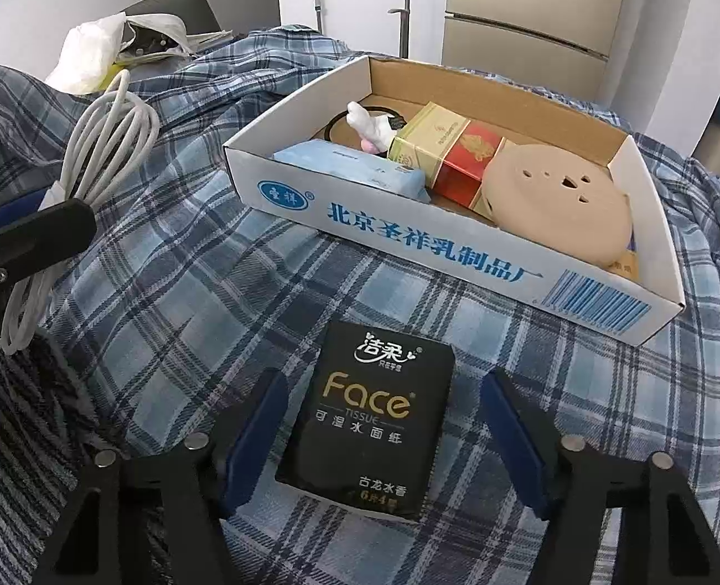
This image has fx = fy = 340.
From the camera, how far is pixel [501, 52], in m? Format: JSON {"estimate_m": 0.776}
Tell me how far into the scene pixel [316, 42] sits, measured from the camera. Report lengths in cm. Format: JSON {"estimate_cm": 35.8}
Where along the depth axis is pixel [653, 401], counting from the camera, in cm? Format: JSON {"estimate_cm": 11.4}
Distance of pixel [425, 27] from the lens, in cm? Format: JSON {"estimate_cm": 114.9}
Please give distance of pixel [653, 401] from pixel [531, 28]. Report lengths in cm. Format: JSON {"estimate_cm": 105.4}
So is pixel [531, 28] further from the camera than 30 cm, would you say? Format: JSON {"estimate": true}
